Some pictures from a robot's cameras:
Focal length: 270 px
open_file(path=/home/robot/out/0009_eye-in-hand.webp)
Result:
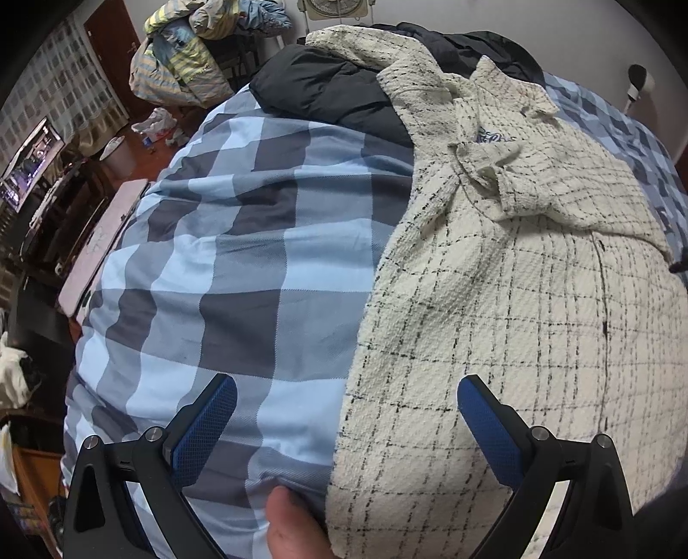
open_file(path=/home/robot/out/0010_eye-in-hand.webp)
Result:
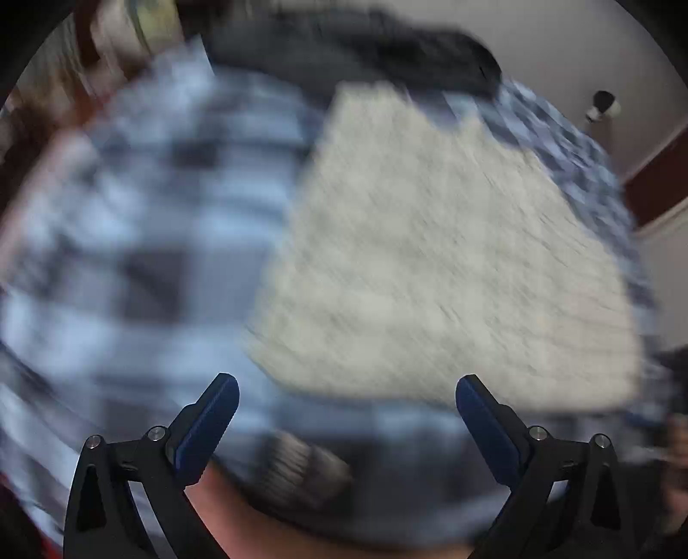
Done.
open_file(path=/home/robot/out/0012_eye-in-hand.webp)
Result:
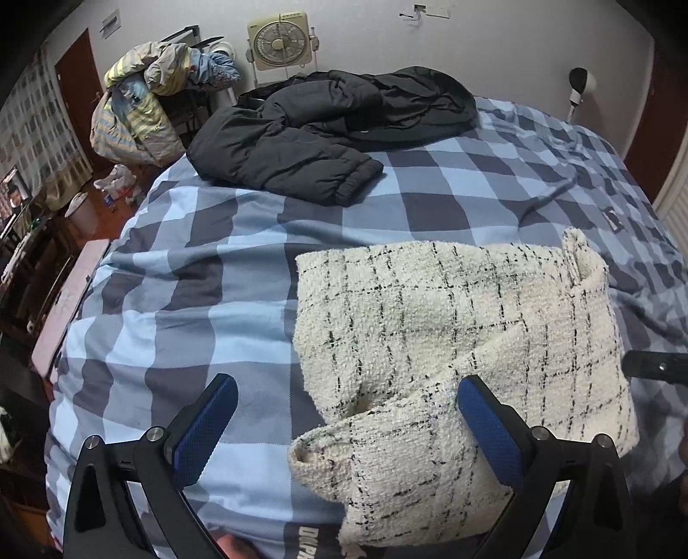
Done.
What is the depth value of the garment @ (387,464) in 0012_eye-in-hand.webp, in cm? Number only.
9.9

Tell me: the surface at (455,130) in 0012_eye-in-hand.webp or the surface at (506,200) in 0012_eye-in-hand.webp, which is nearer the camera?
surface at (506,200) in 0012_eye-in-hand.webp

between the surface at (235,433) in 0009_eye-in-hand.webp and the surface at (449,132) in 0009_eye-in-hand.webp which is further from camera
surface at (449,132) in 0009_eye-in-hand.webp

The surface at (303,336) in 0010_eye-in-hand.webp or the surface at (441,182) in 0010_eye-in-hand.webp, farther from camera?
surface at (441,182) in 0010_eye-in-hand.webp

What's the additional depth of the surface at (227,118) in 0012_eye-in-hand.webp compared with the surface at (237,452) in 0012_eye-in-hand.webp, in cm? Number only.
14.4

